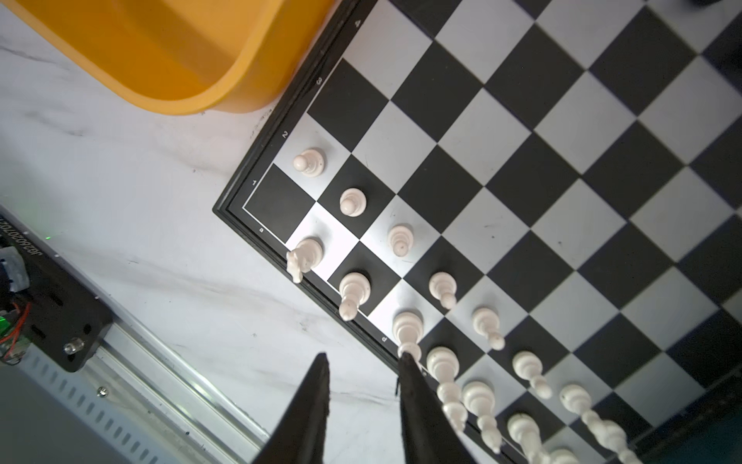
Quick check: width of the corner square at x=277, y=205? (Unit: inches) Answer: 1.4 inches
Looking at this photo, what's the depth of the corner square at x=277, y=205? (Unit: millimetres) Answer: 168 millimetres
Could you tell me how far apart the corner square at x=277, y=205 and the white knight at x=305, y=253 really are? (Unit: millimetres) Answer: 37 millimetres
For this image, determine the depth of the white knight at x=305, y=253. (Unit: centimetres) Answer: 15.5 centimetres
